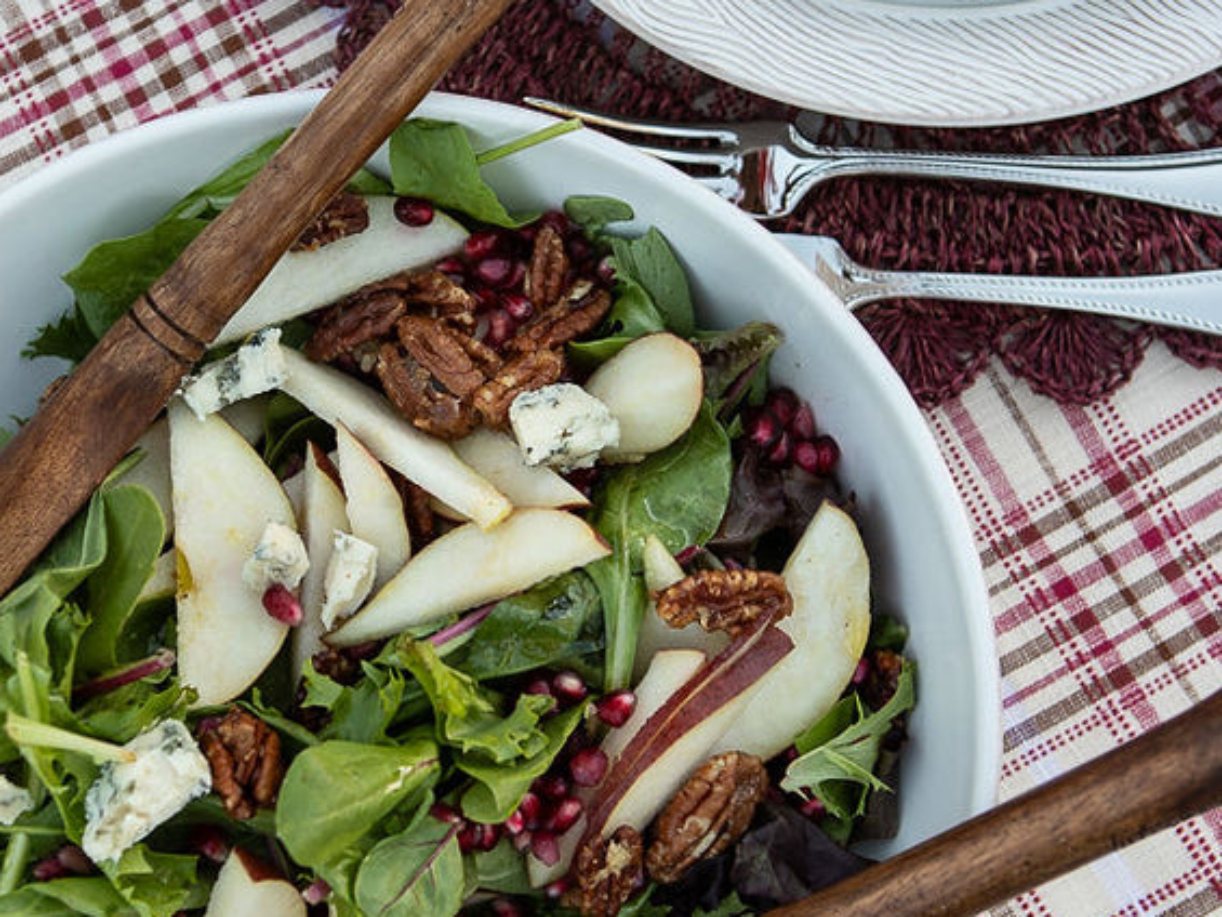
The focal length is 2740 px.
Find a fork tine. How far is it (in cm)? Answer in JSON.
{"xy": [636, 126], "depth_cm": 70.8}
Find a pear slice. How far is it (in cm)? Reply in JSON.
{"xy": [219, 554], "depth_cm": 61.0}
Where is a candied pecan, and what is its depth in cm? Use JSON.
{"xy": [725, 600], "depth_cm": 61.5}
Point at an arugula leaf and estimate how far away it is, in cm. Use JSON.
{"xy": [662, 513], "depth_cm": 62.6}
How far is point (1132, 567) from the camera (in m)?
0.73
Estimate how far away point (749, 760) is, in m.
0.61
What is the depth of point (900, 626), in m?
0.63
